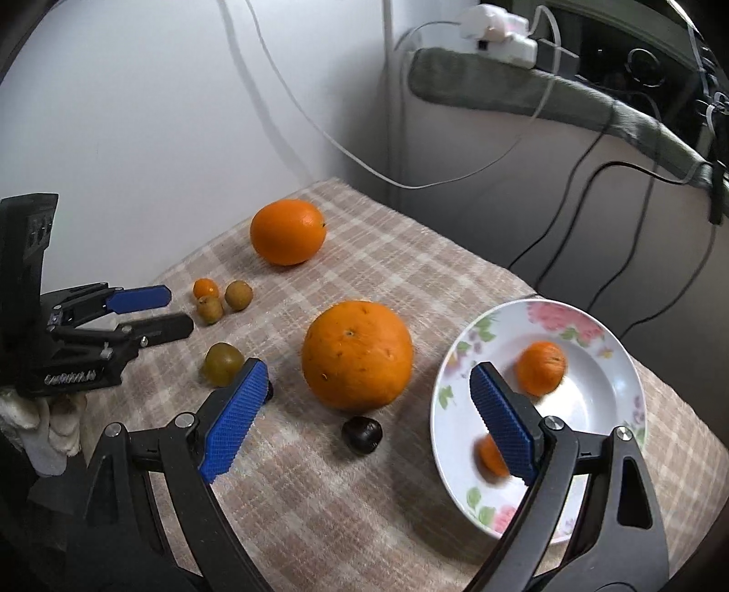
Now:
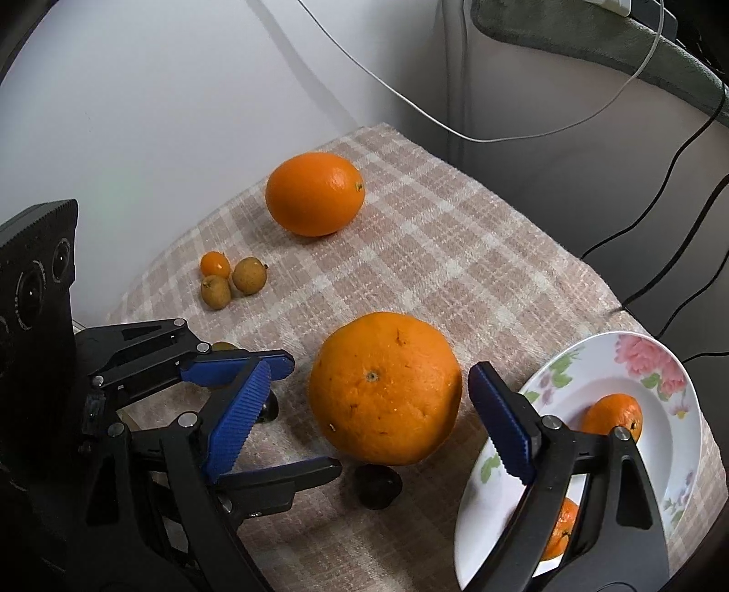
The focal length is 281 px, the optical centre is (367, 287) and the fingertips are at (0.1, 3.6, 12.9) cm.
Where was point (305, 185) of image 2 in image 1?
[284, 222]
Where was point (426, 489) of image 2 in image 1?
[402, 437]
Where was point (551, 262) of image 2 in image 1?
[471, 268]
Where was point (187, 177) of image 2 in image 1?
[177, 217]
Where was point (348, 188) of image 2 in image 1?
[315, 226]
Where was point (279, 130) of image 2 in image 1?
[252, 181]
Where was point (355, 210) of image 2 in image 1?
[319, 244]
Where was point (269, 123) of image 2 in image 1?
[245, 175]
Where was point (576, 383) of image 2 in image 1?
[501, 338]
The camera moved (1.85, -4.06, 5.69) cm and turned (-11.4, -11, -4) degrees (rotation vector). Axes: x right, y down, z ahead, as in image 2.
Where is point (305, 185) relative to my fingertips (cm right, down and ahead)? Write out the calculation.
Same point in image 1: (284, 222)
Lens distortion: small
With the camera's turn undone = (284, 222) rotated by (11.4, 11, 4) degrees = (343, 159)
Parallax in x = 343 - 305 = 38 px
Pixels from centre = 343 - 367 = -24 px
Depth = (focal length * move right - pixels from centre * move ahead) / parallax = (281 * 1.85 - (-24) * 5.69) / 38 = (519.85 - (-136.56)) / 38 = 656.41 / 38 = 17.3 cm
Right of the camera: about -4.1 cm
Down from the camera: about -6.7 cm
Offset = (right, down, depth) - fingertips = (-4.1, -6.7, 17.3) - (0.1, 3.6, 12.9) = (-4.2, -10.3, 4.4) cm
Would closing now pinch that exact spot? no
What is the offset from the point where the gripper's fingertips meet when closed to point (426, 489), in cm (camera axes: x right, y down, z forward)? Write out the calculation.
Same point in image 1: (402, 437)
Lens distortion: too large to triangulate
Depth by eye: about 11.9 cm
Right of the camera: about 3.1 cm
Down from the camera: about 10.8 cm
Offset = (right, down, depth) - fingertips = (3.1, 10.8, 11.9) - (0.1, 3.6, 12.9) = (3.0, 7.2, -1.0) cm
Would closing now pinch that exact spot? no
